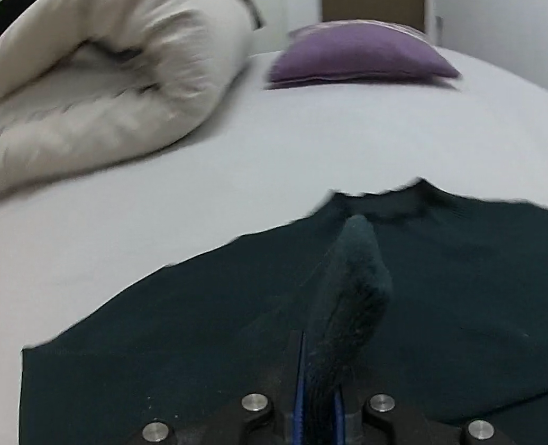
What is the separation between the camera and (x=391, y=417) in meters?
0.062

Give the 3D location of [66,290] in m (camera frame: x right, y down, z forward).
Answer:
(-0.206, 0.060, 0.267)

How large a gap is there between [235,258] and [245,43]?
624 mm

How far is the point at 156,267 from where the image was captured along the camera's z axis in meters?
0.272

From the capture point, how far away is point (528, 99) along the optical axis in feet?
1.658

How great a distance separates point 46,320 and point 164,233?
0.148m

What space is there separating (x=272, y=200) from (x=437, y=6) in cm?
270.3

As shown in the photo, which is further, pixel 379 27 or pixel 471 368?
pixel 379 27

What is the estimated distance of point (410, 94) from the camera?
547mm

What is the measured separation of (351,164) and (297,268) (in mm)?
175

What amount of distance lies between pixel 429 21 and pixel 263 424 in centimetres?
287.9

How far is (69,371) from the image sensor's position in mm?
188

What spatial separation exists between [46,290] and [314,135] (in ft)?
1.259

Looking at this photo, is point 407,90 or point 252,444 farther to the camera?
point 407,90

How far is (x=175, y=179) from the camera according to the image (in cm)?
39.6

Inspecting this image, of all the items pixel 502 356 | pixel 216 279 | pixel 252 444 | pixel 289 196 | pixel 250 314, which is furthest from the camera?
pixel 289 196

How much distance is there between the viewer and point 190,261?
10.07 inches

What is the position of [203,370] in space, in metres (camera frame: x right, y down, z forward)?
(-0.044, 0.086, 0.176)

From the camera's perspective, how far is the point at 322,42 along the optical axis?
63.2cm

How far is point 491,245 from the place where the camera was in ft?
0.718

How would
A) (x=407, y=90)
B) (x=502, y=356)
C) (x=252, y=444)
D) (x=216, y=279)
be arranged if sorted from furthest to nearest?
(x=407, y=90) → (x=216, y=279) → (x=502, y=356) → (x=252, y=444)

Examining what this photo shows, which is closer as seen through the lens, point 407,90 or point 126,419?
point 126,419

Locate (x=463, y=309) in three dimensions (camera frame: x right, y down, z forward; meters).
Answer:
(0.121, 0.055, 0.178)
